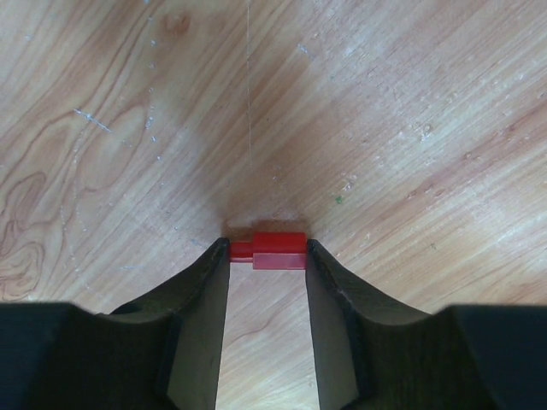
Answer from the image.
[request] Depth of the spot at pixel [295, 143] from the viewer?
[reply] Maybe 128 mm.
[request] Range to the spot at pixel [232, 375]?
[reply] Around 204 mm.
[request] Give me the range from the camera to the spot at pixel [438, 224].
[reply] Around 149 mm.
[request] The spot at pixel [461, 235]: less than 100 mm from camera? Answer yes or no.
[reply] no
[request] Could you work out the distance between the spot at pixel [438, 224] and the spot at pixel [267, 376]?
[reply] roughly 138 mm
